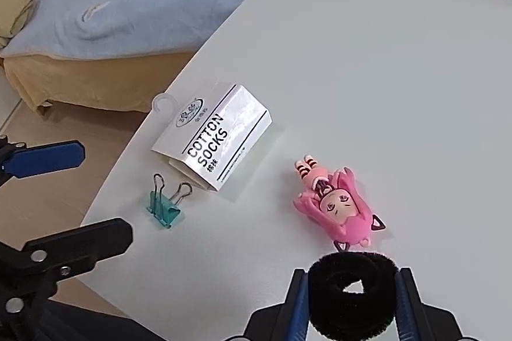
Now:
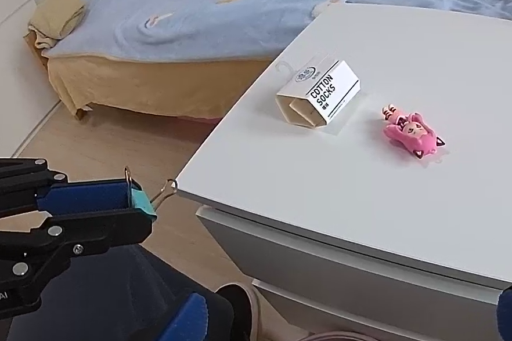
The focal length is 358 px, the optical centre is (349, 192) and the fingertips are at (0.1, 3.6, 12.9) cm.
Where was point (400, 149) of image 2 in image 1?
[320, 231]
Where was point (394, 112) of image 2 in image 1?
[312, 168]
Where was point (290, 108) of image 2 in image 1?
[171, 165]
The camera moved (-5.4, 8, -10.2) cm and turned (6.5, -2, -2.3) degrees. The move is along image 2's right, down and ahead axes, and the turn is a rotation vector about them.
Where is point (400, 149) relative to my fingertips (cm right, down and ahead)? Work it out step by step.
Same point in image 1: (320, 231)
Lens distortion: small
With the camera's turn undone = (320, 231) rotated by (-6.5, 2, 2.3) degrees = (330, 272)
Disparity in y = 272 - 149 = 123 px
Pixels from centre = 272 - 192 = 80 px
Depth = (focal length * move down - pixels from centre * move ahead) / disparity = (358 * 8 - 80 * (-10.2)) / 123 = (2864 - (-816)) / 123 = 3680 / 123 = 29.9 cm
Right of the camera ~ 4.4 cm
Down from the camera ~ -3.7 cm
Offset = (right, down, depth) - fingertips = (4.4, -3.7, 29.9) - (0.1, 3.6, 12.9) = (4.3, -7.3, 17.0) cm
Between the fingers? no
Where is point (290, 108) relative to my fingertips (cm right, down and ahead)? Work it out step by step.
Same point in image 1: (171, 165)
Lens distortion: too large to triangulate
Depth by eye ~ 31.9 cm
Right of the camera ~ -5.4 cm
Down from the camera ~ -7.8 cm
Offset = (right, down, depth) - fingertips = (-5.4, -7.8, 31.9) - (0.1, 3.6, 12.9) = (-5.5, -11.4, 19.0) cm
Between the fingers? no
